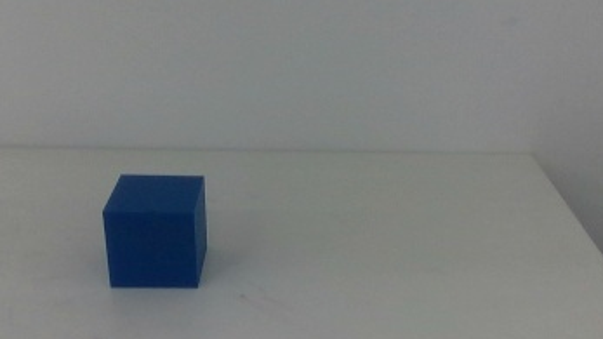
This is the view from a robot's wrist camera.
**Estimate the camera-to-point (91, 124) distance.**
The camera is 66.1 cm from point (91, 124).

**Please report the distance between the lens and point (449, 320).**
I'd say 44.1 cm.

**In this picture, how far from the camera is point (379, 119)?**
66.3 cm or so.

